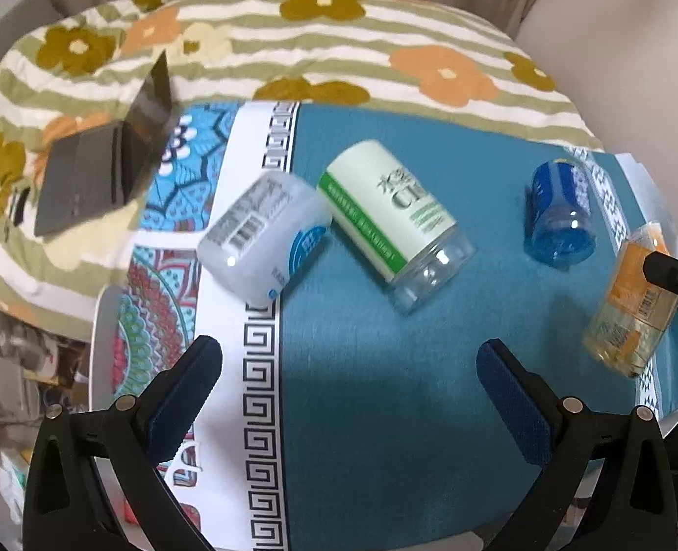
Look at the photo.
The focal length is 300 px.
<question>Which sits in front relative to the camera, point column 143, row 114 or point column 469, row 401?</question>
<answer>point column 469, row 401</answer>
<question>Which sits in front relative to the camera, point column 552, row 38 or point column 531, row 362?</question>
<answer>point column 531, row 362</answer>
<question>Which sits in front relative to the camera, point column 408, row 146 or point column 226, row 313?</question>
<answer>point column 226, row 313</answer>
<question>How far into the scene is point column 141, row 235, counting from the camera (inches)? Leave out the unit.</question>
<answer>8</answer>
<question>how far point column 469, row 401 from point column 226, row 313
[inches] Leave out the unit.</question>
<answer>8</answer>
